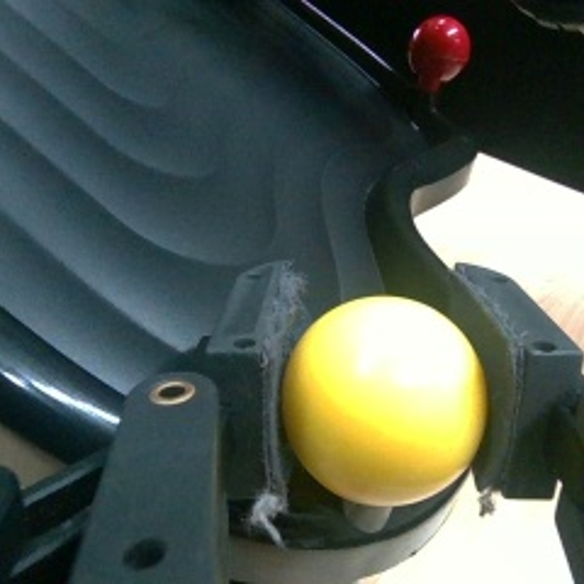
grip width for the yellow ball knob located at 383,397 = 1.1 inches
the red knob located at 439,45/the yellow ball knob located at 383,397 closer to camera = the yellow ball knob
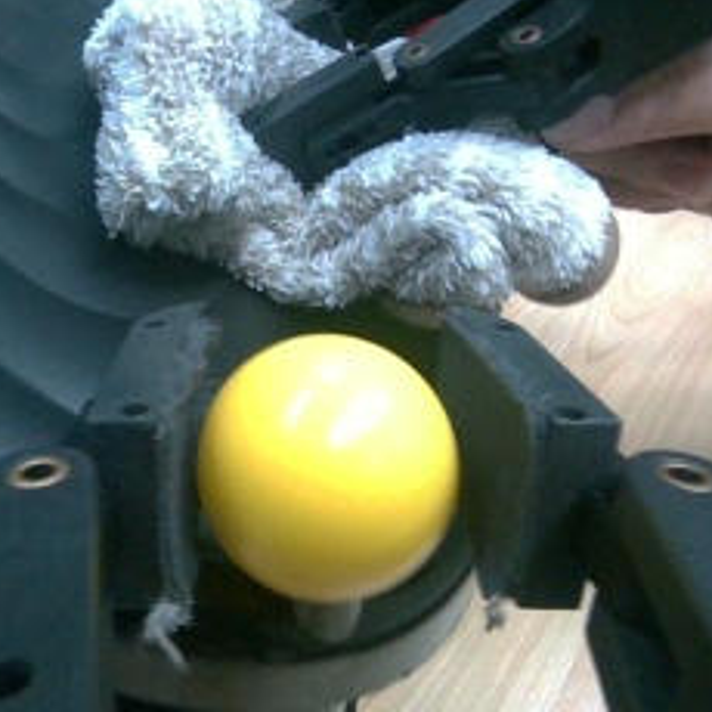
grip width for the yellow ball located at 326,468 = 1.2 inches
